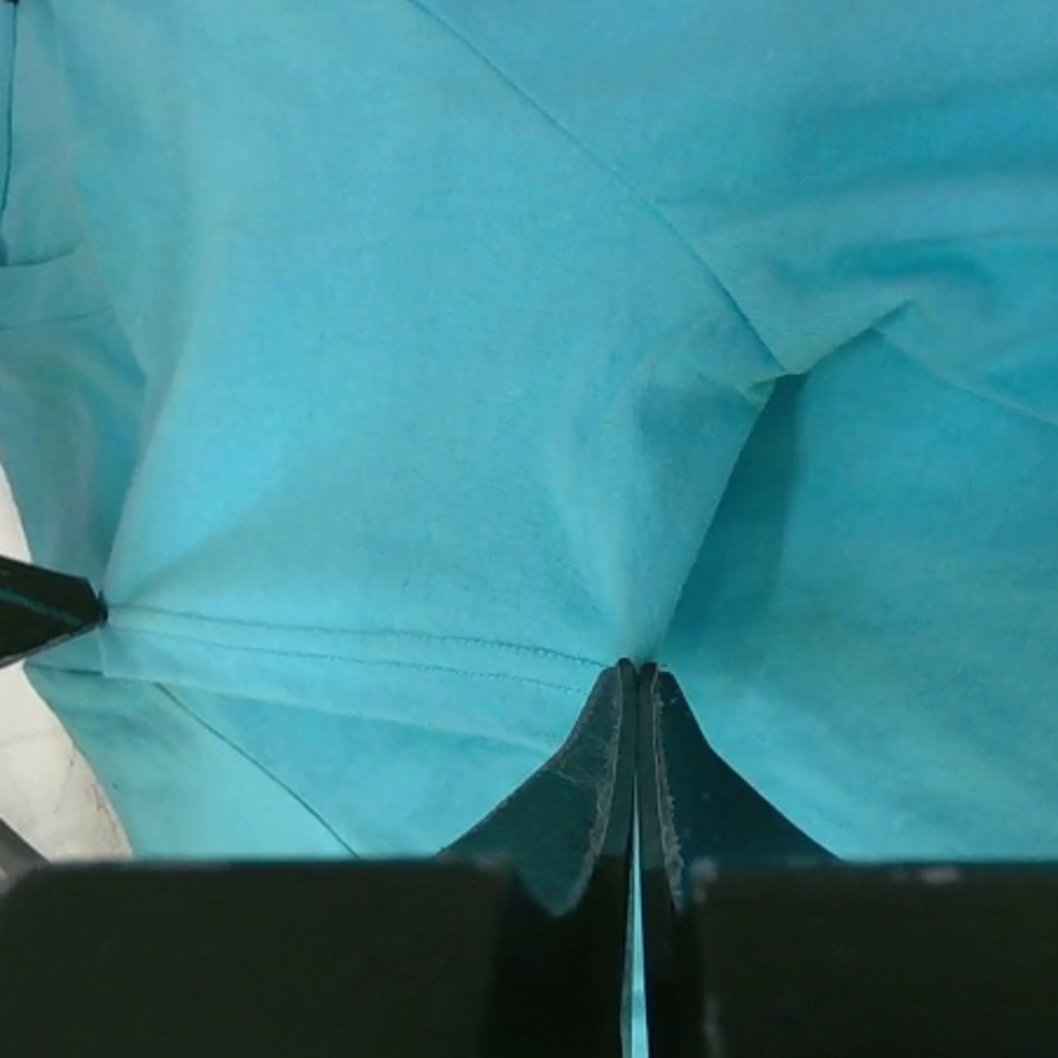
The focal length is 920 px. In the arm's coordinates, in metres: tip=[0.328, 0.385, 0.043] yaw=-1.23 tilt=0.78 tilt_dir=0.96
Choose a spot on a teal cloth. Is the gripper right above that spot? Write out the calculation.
Teal cloth: at (914, 373)
Going straight down, the gripper lands at: (710, 643)
Gap right in the picture ≈ 0.035 m
Gap up in the picture ≈ 0.050 m
Picture right, in the arm's axes = (cos(yaw), sin(yaw)) = (cos(-1.23), sin(-1.23)) = (0.334, -0.942)
Picture up, in the arm's axes = (-sin(yaw), cos(yaw)) = (0.942, 0.334)
Move = gap right × picture right + gap up × picture up = 0.035 × (0.334, -0.942) + 0.050 × (0.942, 0.334) = (0.059, -0.016) m
New position = tip + move = (0.328, 0.385) + (0.059, -0.016) = (0.387, 0.369) m
Length of the move = √(0.059² + (-0.016)²) = 0.061 m
Lined up (within 0.02 m)? 0.061 ≥ 0.02, so no
